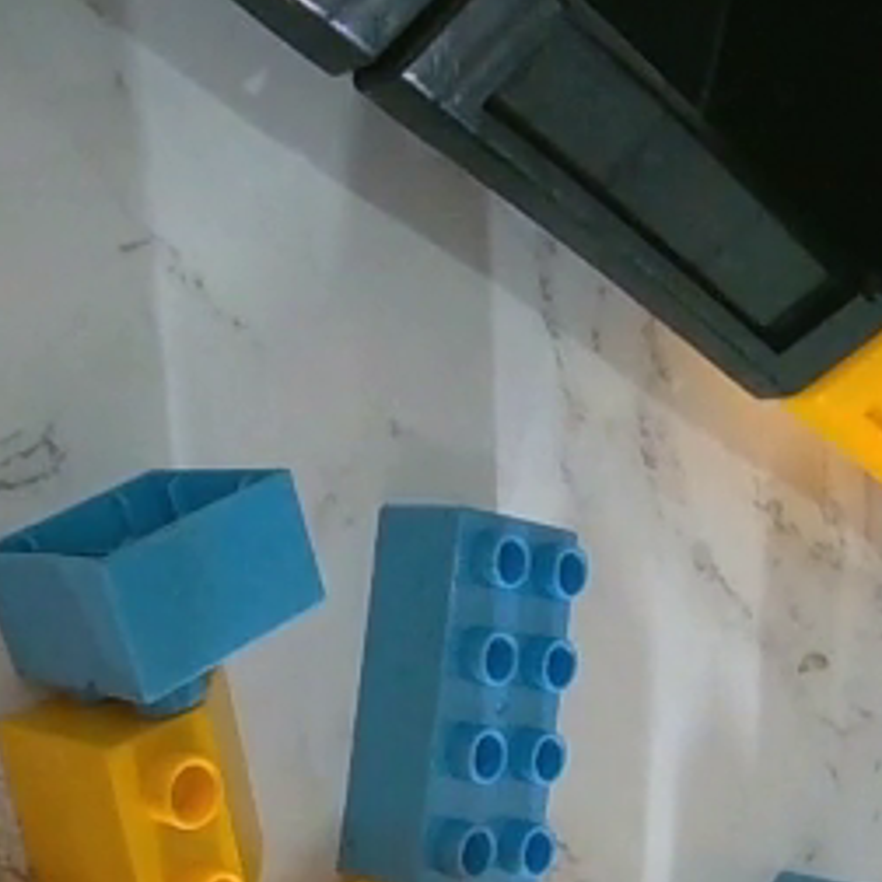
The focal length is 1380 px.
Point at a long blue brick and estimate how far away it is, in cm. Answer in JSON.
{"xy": [463, 694], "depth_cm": 22.6}
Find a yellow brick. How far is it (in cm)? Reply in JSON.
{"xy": [131, 813], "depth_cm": 17.1}
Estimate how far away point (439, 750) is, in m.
0.223
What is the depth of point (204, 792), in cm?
17.4
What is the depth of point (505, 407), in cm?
25.6
